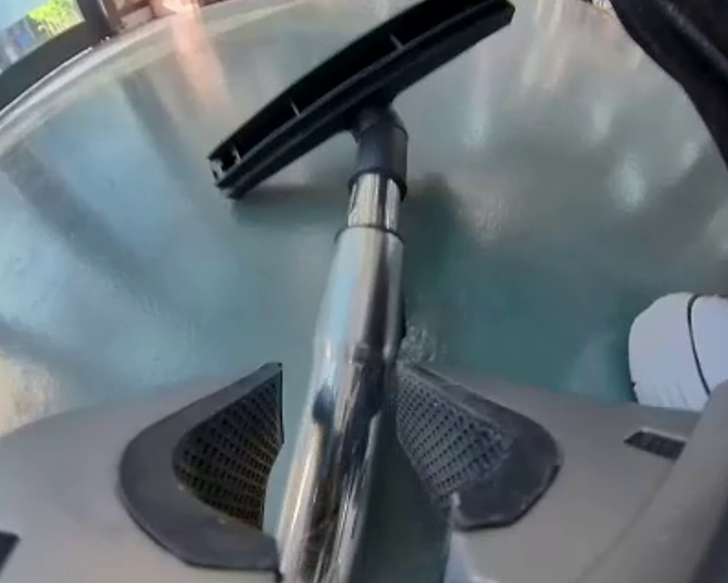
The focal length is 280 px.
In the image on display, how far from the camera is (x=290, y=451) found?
136 millimetres

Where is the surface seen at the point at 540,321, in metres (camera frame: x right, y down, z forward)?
(0.114, 0.023, 0.170)

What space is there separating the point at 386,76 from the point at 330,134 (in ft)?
0.177

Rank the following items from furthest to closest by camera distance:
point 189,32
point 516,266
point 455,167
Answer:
1. point 189,32
2. point 455,167
3. point 516,266

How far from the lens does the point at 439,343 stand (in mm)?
166

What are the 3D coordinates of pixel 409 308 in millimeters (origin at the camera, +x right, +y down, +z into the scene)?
(28, 11, 175)

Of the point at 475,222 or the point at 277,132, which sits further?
the point at 475,222

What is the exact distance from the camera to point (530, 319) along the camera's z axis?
0.560 feet

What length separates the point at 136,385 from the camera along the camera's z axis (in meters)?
0.148

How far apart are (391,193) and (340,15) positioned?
72.7cm

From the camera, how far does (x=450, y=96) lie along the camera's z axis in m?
0.284

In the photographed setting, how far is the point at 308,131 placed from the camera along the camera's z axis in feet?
0.530

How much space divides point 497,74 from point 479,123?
174 millimetres

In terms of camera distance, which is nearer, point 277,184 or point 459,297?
point 459,297

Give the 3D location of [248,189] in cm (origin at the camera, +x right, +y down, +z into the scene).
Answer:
(-9.5, -8.2, 20.5)

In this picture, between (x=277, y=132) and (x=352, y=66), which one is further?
(x=277, y=132)

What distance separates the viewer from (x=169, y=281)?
7.04 inches

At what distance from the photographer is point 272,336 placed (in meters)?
0.167

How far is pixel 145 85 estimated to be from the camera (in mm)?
333

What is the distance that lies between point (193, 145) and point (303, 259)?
20.8 centimetres

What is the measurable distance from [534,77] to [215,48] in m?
0.630

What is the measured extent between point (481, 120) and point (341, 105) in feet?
0.692

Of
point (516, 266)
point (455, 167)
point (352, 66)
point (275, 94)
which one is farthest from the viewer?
point (275, 94)
